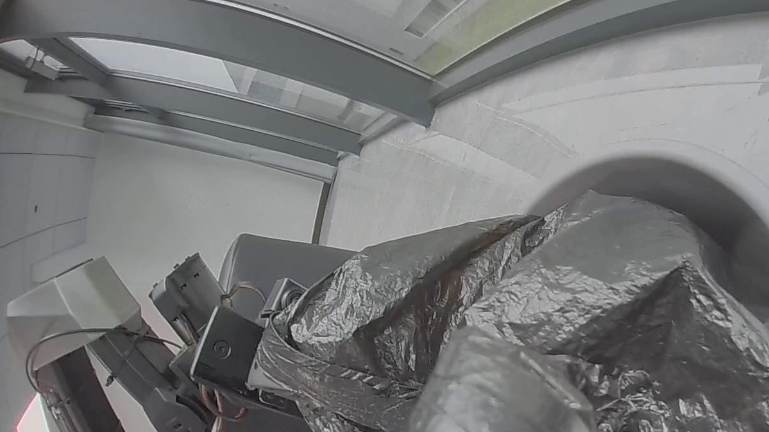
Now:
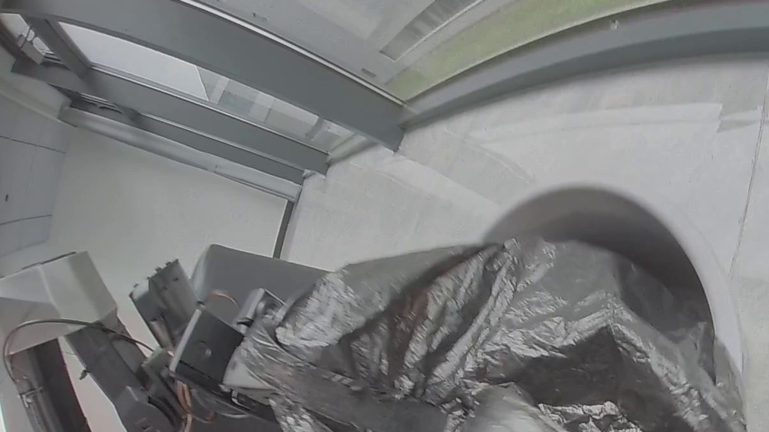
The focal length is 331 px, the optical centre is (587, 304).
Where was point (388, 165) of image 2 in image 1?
[421, 141]
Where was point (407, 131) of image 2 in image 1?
[438, 106]
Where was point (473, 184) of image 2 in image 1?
[509, 157]
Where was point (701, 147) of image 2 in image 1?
[755, 110]
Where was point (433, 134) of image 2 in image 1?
[465, 108]
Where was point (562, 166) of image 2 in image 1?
[602, 134]
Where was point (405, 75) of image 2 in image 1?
[433, 51]
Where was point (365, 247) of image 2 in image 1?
[402, 225]
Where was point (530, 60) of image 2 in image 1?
[562, 25]
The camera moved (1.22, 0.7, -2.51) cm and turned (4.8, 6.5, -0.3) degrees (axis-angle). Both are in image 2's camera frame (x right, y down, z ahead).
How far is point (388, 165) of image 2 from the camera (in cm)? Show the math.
Match in image 1: (421, 141)
Lens distortion: too large to triangulate
Estimated depth ~ 102.3 cm
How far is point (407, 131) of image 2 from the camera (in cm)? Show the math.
Match in image 1: (438, 106)
Lens distortion: too large to triangulate
Estimated depth ~ 97.8 cm
